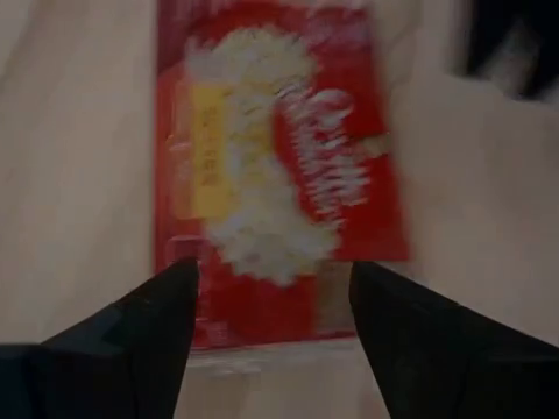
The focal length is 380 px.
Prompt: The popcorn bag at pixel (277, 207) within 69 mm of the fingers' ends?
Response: Yes.

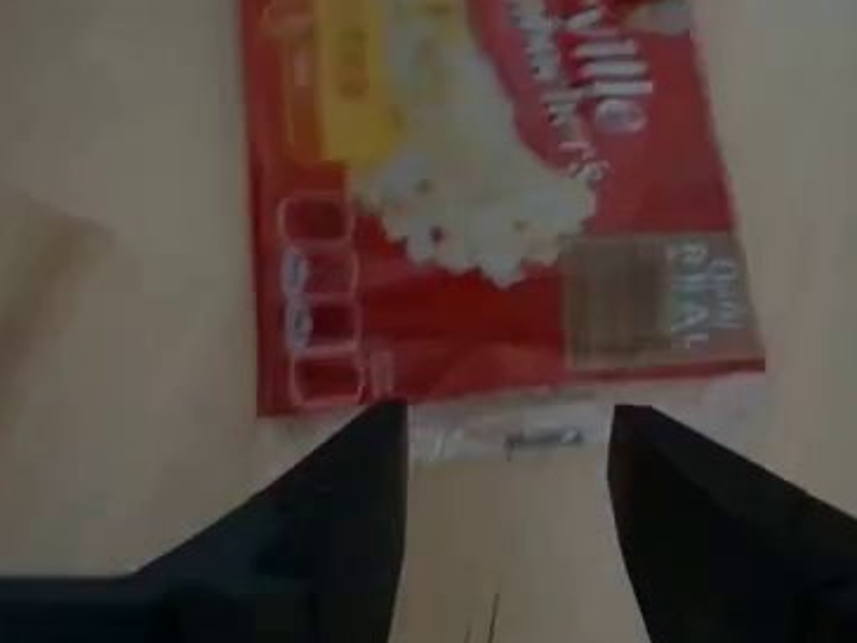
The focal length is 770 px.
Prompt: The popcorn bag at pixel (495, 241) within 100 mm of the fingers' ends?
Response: Yes.

